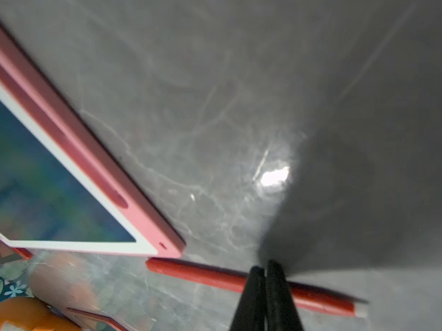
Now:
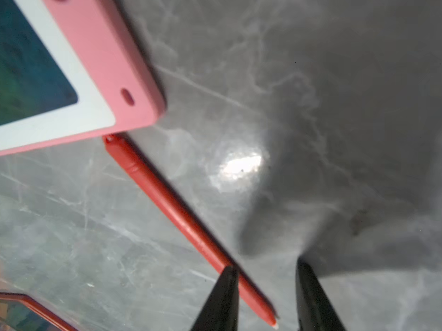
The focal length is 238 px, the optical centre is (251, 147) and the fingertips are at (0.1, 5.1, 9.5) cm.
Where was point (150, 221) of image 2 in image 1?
[188, 293]
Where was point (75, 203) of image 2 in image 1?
[139, 276]
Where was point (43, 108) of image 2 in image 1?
[116, 240]
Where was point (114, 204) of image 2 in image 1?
[163, 281]
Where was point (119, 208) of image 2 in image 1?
[167, 283]
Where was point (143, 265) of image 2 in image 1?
[187, 315]
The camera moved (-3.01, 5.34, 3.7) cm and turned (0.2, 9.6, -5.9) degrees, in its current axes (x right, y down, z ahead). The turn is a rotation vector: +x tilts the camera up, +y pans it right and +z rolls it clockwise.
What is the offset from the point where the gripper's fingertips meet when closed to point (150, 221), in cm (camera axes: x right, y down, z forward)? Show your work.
Same point in image 1: (188, 293)
Lens distortion: small, but non-square pixels can throw off triangulation
Depth ≈ 11.4 cm
Right of the camera ≈ -4.9 cm
Down from the camera ≈ 3.4 cm
Offset = (right, down, depth) - fingertips = (-4.9, 3.4, 11.4) - (0.1, 5.1, 9.5) = (-5.0, -1.7, 1.9) cm
If I closed now, would that point be between the fingertips? no
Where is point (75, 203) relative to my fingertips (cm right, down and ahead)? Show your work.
Same point in image 1: (139, 276)
Lens distortion: small, but non-square pixels can throw off triangulation
Depth ≈ 12.4 cm
Right of the camera ≈ -9.3 cm
Down from the camera ≈ 2.7 cm
Offset = (right, down, depth) - fingertips = (-9.3, 2.7, 12.4) - (0.1, 5.1, 9.5) = (-9.4, -2.4, 2.9) cm
If I closed now, would that point be between the fingertips? no
